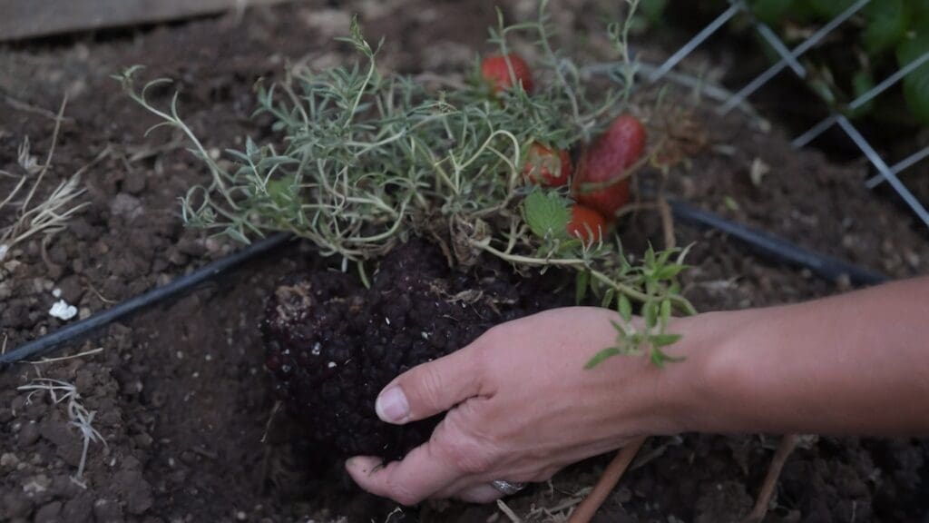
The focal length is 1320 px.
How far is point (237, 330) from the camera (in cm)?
84.0
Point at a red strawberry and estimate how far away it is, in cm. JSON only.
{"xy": [609, 166], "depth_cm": 85.4}
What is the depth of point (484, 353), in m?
0.706
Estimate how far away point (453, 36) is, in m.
1.030
